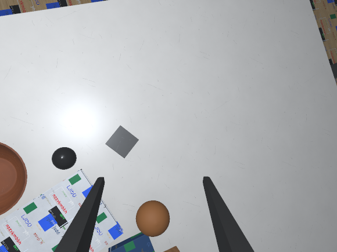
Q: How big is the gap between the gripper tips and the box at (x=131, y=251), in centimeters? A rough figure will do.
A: 33 centimeters
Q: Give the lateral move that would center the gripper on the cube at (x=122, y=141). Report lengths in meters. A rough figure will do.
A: left by 0.06 meters
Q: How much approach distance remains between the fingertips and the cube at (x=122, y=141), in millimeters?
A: 218 millimeters
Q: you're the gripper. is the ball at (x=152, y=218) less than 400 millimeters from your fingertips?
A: yes
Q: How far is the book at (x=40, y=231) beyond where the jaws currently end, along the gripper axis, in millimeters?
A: 120 millimeters
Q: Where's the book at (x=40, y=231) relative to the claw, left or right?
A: left
